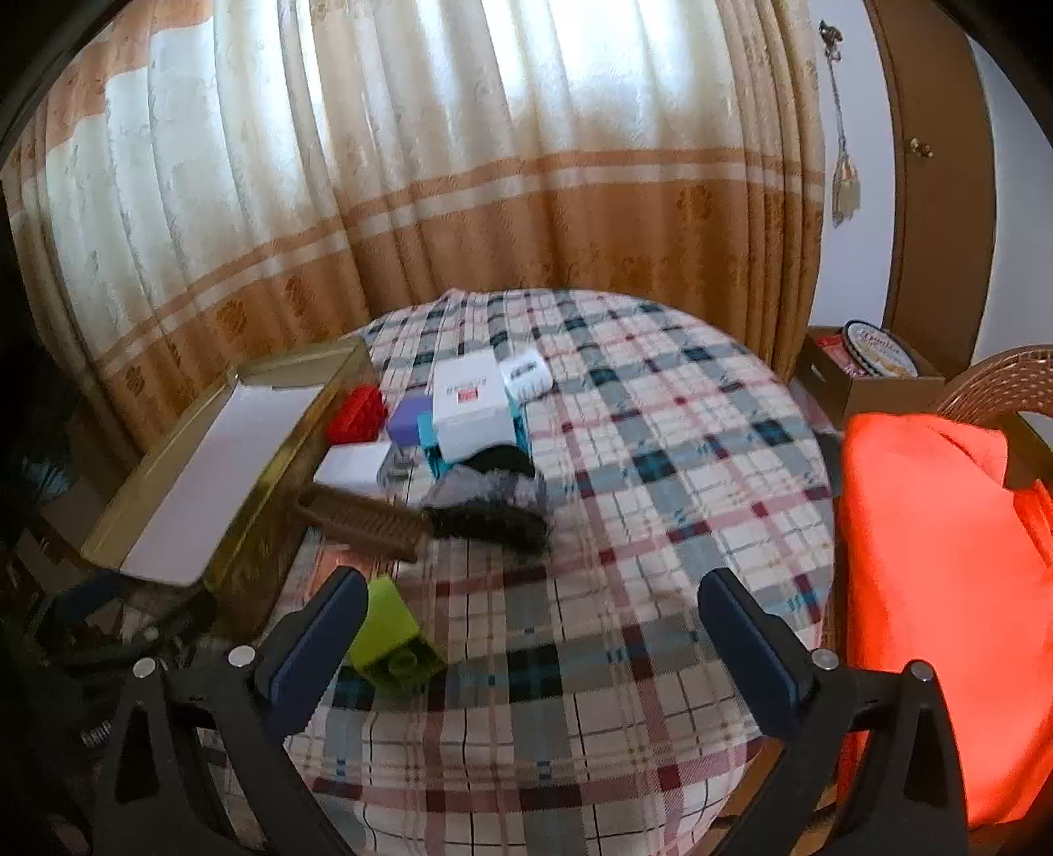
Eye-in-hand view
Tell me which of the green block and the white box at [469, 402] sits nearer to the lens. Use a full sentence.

In this photo, of the green block and the white box at [469, 402], the one closer to the camera is the green block.

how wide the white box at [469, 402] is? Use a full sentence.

The span of the white box at [469, 402] from edge to edge is 4.0 cm.

